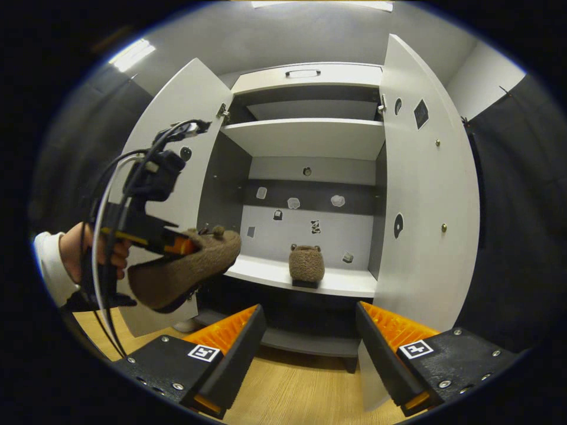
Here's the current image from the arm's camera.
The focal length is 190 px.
Input: What's the distance between the surface at (x=446, y=142) and the surface at (x=274, y=304) (m)?
Output: 0.699
Input: is the surface at (x=415, y=226) closer than 0.4 m to the camera
Write 1 for yes and 0 for no.
Output: 1
Input: What's the distance from my viewpoint to the surface at (x=344, y=99) (m)?
Output: 0.494
Input: Tell me the distance from the viewpoint to the surface at (x=378, y=266). Use m.
Output: 0.439
Input: Is the surface at (x=243, y=201) more distant from the camera than 2 m? Write 1 for yes and 0 for no.
Output: 0
Input: How far is the surface at (x=424, y=139) from me, looking through this camera (m)?
Output: 0.162
Input: Between the surface at (x=424, y=139) and the surface at (x=243, y=201), what's the distance (m)?
Output: 0.688
Input: Can you measure the surface at (x=415, y=226) to the surface at (x=378, y=266) (m)?
Output: 0.304
